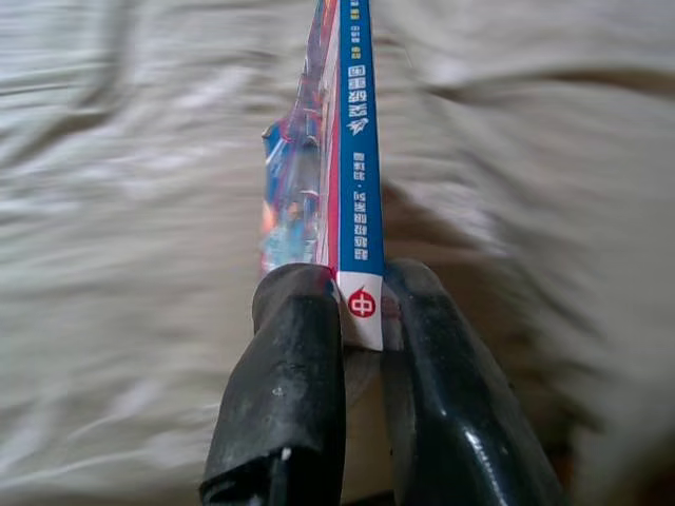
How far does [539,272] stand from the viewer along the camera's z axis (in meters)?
0.272

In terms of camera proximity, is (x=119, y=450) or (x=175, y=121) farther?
(x=175, y=121)

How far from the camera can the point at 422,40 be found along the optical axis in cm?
35.3

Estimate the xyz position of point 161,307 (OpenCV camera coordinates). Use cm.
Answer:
(-12.0, 4.3, 30.2)

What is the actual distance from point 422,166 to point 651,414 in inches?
8.77

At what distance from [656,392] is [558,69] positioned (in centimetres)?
19.7

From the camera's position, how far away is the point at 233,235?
0.326 metres

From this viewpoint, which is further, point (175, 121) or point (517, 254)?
point (175, 121)

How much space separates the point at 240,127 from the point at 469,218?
8.23 inches

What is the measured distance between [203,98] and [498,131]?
0.256 metres

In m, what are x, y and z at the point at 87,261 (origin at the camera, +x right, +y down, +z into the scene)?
(-0.181, 0.011, 0.316)

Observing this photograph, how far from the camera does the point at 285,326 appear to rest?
0.218 ft

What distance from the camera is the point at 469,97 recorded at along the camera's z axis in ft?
1.019

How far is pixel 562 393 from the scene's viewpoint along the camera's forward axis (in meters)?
0.271

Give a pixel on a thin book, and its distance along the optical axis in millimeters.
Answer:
(348, 158), 100 millimeters

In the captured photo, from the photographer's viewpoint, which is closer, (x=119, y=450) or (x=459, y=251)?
(x=119, y=450)

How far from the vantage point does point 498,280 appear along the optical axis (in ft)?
1.009

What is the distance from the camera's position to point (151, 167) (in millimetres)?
352
